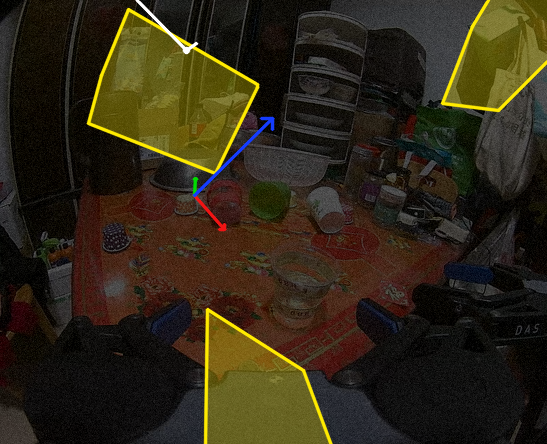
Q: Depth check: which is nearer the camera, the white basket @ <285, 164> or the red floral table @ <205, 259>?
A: the red floral table
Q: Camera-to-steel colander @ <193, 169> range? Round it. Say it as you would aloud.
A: fifty-nine centimetres
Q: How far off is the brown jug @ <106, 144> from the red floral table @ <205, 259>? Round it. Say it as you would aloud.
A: forty-one centimetres
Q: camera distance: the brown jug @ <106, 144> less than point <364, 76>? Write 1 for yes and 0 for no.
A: 1
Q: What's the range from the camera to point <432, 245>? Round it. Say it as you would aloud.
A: fifty-one centimetres
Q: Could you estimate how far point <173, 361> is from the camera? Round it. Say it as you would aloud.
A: seven centimetres
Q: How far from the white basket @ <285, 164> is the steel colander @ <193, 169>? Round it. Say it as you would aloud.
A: twenty-three centimetres
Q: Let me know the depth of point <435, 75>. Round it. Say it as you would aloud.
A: ninety-five centimetres
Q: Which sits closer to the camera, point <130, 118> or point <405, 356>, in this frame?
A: point <405, 356>
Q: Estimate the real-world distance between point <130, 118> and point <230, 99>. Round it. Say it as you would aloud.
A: thirty-eight centimetres
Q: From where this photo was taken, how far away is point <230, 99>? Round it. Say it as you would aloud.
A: seventy-seven centimetres
